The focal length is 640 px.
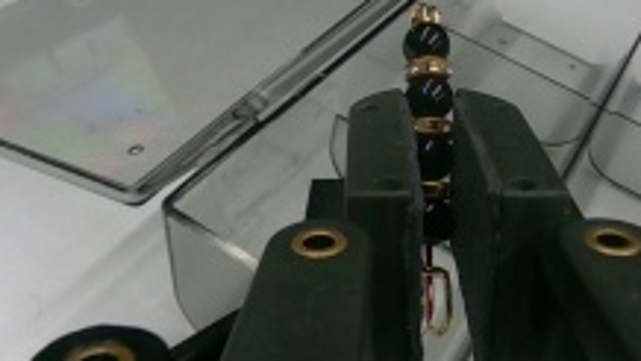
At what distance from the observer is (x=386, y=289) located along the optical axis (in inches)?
3.34

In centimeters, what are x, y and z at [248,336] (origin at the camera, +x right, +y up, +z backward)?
(-0.7, -1.5, -6.3)

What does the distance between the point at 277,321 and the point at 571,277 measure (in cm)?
3.3

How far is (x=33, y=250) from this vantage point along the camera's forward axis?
165mm

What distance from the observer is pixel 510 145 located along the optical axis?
0.298 ft

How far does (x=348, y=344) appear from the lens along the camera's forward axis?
0.061m

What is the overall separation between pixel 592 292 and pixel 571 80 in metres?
0.187

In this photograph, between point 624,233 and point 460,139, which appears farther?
point 460,139

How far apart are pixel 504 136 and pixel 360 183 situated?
0.97 inches

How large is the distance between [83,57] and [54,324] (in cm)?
9.2

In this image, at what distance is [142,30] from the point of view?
221mm

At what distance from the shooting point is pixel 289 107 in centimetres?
14.8

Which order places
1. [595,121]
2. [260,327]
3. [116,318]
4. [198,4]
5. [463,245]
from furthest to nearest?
[198,4]
[595,121]
[116,318]
[463,245]
[260,327]

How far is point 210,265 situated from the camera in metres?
0.123

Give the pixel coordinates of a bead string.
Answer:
(427, 89)

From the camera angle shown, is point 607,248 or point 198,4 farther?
point 198,4

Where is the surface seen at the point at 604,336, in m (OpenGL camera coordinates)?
(0.029, -0.016, -0.063)

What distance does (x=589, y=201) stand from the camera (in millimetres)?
193
